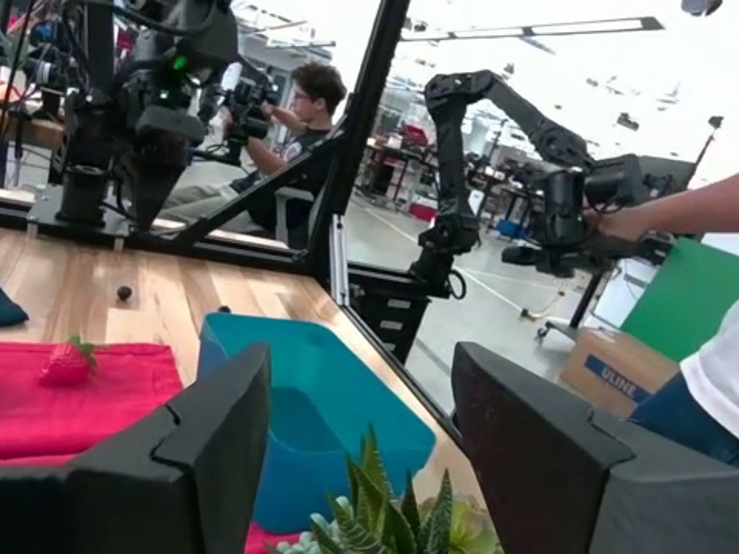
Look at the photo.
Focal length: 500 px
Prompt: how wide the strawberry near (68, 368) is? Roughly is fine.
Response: Just about 3 centimeters.

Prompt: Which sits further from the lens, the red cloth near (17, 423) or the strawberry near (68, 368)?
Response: The strawberry, by depth.

